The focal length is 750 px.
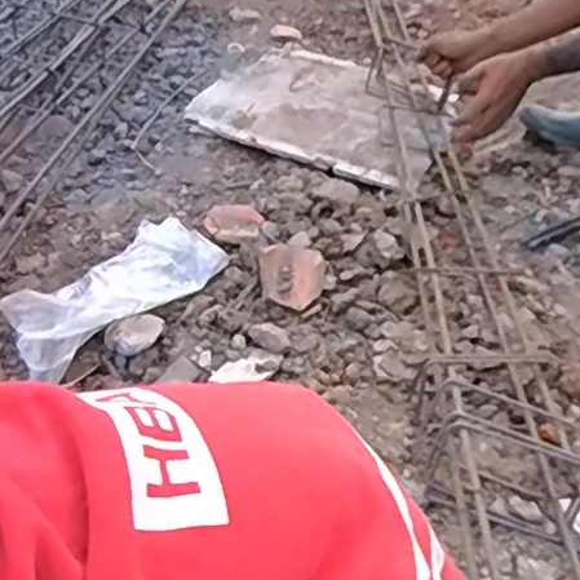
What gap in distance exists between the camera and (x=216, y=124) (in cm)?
137.6

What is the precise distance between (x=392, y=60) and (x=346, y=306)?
71.1 centimetres

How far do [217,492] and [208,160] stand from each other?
1.154 meters

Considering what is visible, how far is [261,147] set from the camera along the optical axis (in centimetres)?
134.0

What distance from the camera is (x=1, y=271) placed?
1051 mm

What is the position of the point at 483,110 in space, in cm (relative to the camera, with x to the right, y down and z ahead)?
(28.6, -27.4, 124.0)

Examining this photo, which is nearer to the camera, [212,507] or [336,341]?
[212,507]

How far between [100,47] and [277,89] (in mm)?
357

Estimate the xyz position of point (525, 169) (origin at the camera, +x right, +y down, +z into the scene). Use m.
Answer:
(0.392, -0.204, 1.399)

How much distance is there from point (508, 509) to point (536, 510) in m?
0.029

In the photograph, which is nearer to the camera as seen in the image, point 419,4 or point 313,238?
point 313,238

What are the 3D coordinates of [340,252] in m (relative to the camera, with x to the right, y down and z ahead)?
(0.068, -0.055, 1.151)

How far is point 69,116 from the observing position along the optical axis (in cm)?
135.2

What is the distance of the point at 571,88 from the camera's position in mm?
1603

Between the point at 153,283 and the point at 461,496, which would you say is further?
the point at 153,283

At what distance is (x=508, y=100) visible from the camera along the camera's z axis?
1.235m

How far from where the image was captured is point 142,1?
1627 millimetres

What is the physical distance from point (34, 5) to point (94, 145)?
1.334ft

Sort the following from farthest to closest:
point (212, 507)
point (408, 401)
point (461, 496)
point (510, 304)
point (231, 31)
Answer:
point (231, 31)
point (510, 304)
point (408, 401)
point (461, 496)
point (212, 507)

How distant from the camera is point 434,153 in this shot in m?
1.356

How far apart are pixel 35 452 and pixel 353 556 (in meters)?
0.127

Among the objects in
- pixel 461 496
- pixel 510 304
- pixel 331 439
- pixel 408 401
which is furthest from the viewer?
pixel 510 304

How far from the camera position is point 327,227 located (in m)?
1.195
